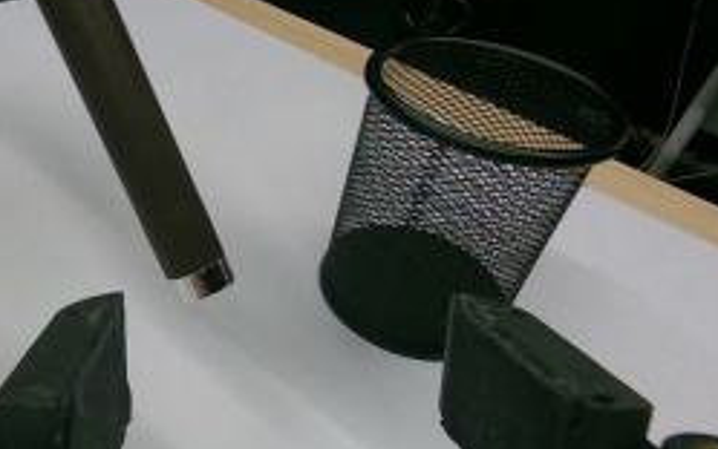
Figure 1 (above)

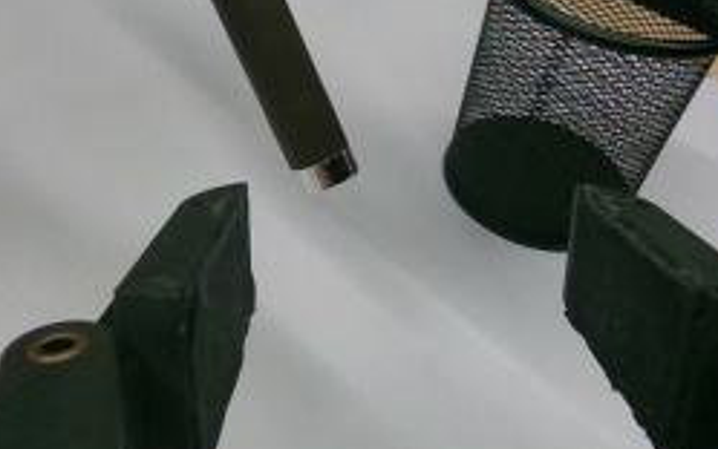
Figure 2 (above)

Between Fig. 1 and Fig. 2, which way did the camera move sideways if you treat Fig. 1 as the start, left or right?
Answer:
left
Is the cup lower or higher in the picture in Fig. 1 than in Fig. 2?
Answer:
lower
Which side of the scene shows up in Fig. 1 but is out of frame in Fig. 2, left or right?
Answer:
right
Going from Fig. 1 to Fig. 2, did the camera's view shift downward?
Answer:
yes
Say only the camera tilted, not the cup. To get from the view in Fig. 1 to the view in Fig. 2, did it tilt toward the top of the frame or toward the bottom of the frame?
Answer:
toward the bottom of the frame
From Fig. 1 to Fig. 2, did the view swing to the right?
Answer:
no
